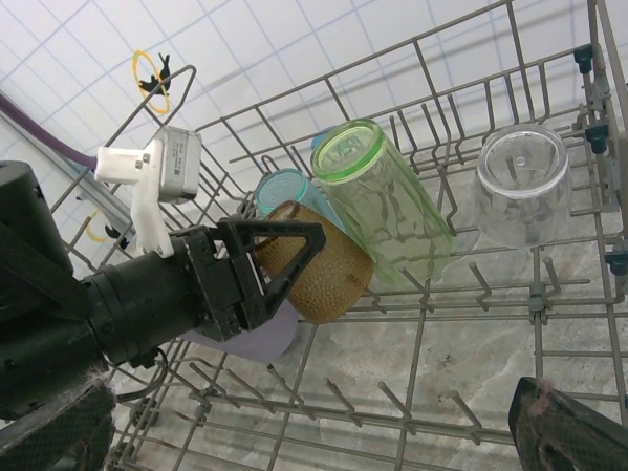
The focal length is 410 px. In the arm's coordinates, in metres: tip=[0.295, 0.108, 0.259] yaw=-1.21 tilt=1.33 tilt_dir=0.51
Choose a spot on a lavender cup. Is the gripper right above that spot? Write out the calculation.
Lavender cup: pixel (267, 335)
Going straight down, the gripper lands: below the image
Error right in the image: about -0.152 m
Error up in the image: about 0.191 m
Image right, in the arm's axes = (cos(yaw), sin(yaw)) = (cos(-1.21), sin(-1.21)) = (0.353, -0.936)
Image up, in the arm's axes = (-sin(yaw), cos(yaw)) = (0.936, 0.353)
Move = error right * image right + error up * image up = -0.152 * (0.353, -0.936) + 0.191 * (0.936, 0.353) = (0.125, 0.210) m
New position = tip + move = (0.295, 0.108) + (0.125, 0.210) = (0.420, 0.318) m
Distance to move = sqrt(0.125^2 + 0.210^2) = 0.244 m
Lined up (within 0.02 m)? 0.244 >= 0.02, so no
